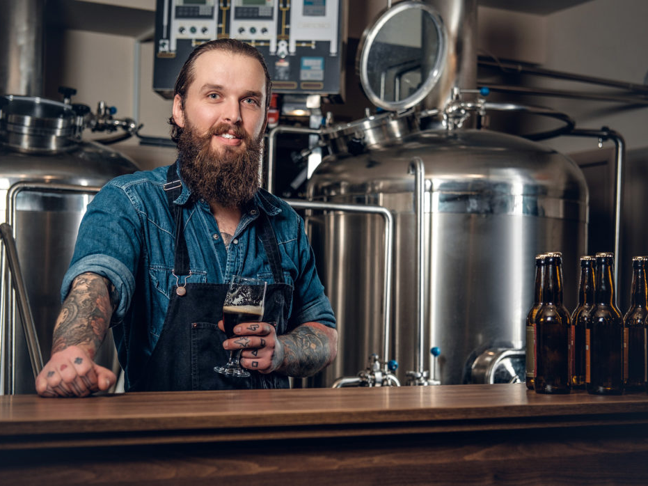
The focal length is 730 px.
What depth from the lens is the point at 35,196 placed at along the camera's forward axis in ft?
9.88

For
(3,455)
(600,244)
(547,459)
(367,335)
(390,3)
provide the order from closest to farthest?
(3,455)
(547,459)
(367,335)
(390,3)
(600,244)

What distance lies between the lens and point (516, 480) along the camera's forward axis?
47.5 inches

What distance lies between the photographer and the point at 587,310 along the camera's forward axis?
153 centimetres

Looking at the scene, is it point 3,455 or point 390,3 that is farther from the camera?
point 390,3

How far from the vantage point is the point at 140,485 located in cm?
98

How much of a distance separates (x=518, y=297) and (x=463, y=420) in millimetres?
1911

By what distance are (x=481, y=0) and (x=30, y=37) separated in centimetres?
295

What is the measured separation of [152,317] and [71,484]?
663 millimetres

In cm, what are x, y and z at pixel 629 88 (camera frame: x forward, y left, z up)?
(438, -182, 92)

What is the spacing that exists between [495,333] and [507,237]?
39 centimetres

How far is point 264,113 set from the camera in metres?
1.83

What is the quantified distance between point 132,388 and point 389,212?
1599 mm

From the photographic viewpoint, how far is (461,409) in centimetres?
114

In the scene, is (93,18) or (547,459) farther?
(93,18)

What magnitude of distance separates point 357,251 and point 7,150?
61.4 inches

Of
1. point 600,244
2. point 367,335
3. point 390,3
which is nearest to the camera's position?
point 367,335

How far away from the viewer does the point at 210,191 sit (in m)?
1.70

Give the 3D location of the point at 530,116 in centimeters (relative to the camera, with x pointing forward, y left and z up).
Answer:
(536, -151, 92)

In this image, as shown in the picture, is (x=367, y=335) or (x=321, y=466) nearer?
(x=321, y=466)

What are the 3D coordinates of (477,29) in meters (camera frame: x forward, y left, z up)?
(3.85, -0.81, 1.12)

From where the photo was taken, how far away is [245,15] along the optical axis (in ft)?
12.9

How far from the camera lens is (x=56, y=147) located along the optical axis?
3254 millimetres
